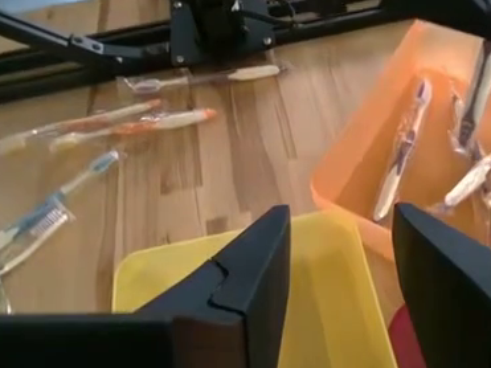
How far ahead of the fingertips, along the approach axis, is the orange bin at x=457, y=159? Use inches.
Answer:
11.6
State the lateral offset of the orange bin at x=457, y=159 with respect to the gripper tips. Use inches.
Answer:
right 5.4
